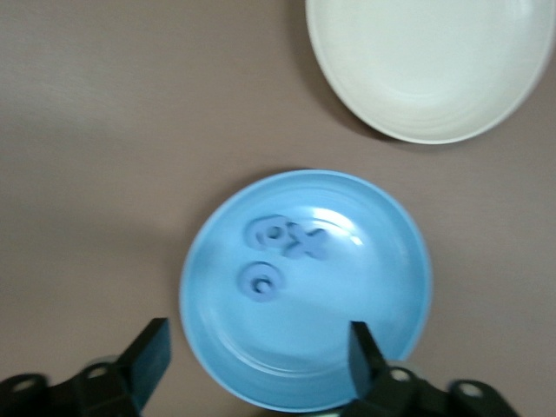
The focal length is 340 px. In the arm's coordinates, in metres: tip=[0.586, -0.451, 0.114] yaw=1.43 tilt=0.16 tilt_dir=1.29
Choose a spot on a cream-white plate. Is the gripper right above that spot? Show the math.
Cream-white plate: pixel (433, 60)
Where the gripper would land: (247, 276)
Error right in the picture ~ 0.156 m
Error up in the picture ~ 0.172 m
Picture right, in the arm's axes = (cos(yaw), sin(yaw)) = (cos(1.43), sin(1.43)) = (0.140, 0.990)
Picture up, in the arm's axes = (-sin(yaw), cos(yaw)) = (-0.990, 0.140)
Move = error right * picture right + error up * picture up = 0.156 * (0.140, 0.990) + 0.172 * (-0.990, 0.140) = (-0.148, 0.179) m
Goal = tip + move = (0.586, -0.451) + (-0.148, 0.179) = (0.438, -0.272) m
Length of the move = sqrt((-0.148)**2 + 0.179**2) = 0.232 m
Lined up (within 0.02 m)? 0.232 >= 0.02, so no
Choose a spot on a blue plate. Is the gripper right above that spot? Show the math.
Blue plate: pixel (347, 294)
Where the gripper would land: (247, 276)
Error right in the picture ~ 0.085 m
Error up in the picture ~ -0.023 m
Picture right, in the arm's axes = (cos(yaw), sin(yaw)) = (cos(1.43), sin(1.43)) = (0.140, 0.990)
Picture up, in the arm's axes = (-sin(yaw), cos(yaw)) = (-0.990, 0.140)
Move = error right * picture right + error up * picture up = 0.085 * (0.140, 0.990) + (-0.023) * (-0.990, 0.140) = (0.035, 0.081) m
Goal = tip + move = (0.586, -0.451) + (0.035, 0.081) = (0.621, -0.370) m
Length of the move = sqrt(0.035**2 + 0.081**2) = 0.088 m
Lined up (within 0.02 m)? 0.088 >= 0.02, so no
